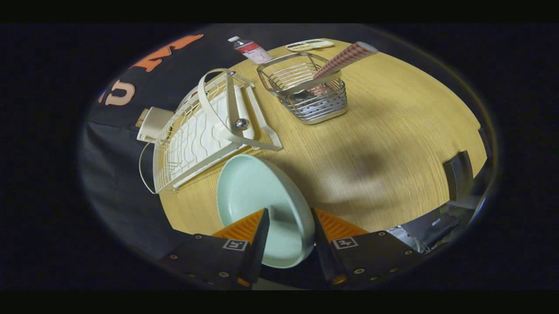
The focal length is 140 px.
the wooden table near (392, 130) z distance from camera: 14.1 centimetres
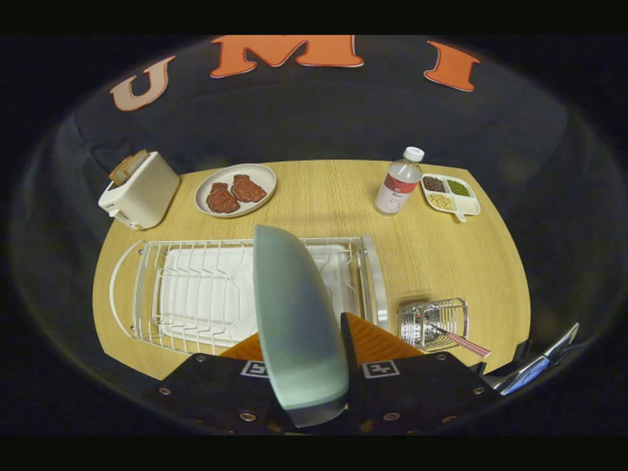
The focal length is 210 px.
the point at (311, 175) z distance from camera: 46.9 centimetres
